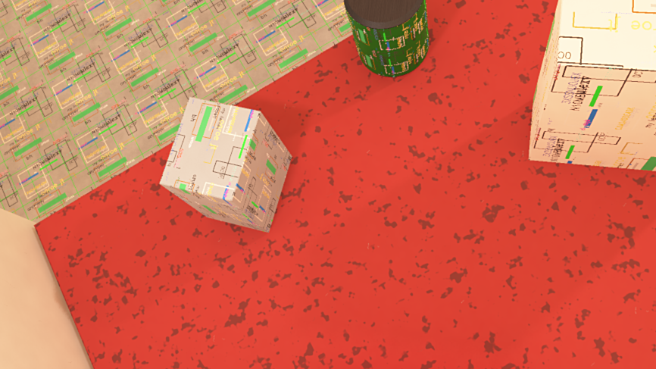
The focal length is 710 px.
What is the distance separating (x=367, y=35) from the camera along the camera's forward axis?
0.65 m

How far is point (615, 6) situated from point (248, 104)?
387mm

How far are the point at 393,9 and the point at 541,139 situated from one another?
173 mm

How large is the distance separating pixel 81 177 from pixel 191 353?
1037mm

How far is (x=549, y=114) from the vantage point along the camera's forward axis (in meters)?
0.57

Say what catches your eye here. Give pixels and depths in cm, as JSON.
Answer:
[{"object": "can", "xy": [388, 30], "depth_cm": 63.3}, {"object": "box", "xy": [227, 164], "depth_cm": 59.9}]

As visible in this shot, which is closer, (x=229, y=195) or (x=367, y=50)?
(x=229, y=195)

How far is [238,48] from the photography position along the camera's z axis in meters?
1.64

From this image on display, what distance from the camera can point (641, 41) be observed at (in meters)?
0.48

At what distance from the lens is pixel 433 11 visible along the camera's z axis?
29.25 inches

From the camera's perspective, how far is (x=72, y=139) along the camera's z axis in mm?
1645

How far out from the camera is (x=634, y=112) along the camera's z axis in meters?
0.54

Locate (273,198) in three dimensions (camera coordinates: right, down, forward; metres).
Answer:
(-0.053, 0.014, 0.697)

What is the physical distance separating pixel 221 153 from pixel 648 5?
0.34 metres

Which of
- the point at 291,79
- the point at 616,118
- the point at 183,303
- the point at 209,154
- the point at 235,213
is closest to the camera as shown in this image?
the point at 616,118

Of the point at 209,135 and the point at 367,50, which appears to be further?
the point at 367,50

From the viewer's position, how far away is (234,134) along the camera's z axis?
1.989 ft

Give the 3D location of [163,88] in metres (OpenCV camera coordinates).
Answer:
(-0.381, -0.222, 1.641)
